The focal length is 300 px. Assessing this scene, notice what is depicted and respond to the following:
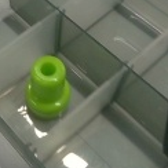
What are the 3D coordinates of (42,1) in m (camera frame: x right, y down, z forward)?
(-0.024, -0.047, 0.171)

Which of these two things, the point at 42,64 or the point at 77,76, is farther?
the point at 77,76

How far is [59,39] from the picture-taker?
0.606 ft

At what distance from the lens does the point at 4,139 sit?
0.556ft

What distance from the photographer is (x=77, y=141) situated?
0.570ft

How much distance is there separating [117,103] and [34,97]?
0.170ft

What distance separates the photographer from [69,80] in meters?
0.192

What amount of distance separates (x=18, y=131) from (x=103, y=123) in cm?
5.0

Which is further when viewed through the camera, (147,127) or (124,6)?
(124,6)

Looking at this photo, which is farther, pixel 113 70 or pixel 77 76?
pixel 77 76

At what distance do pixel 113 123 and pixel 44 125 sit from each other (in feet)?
0.132

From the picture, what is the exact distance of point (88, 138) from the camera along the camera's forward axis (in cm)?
17.5

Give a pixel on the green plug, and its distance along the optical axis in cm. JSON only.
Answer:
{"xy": [48, 87], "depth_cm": 14.9}

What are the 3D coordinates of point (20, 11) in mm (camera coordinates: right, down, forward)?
(-44, -50, 203)

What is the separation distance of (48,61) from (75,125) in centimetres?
3.7

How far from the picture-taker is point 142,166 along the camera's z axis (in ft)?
0.567

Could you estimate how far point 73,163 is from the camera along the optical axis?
0.168 m

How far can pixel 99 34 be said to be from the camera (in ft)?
0.693
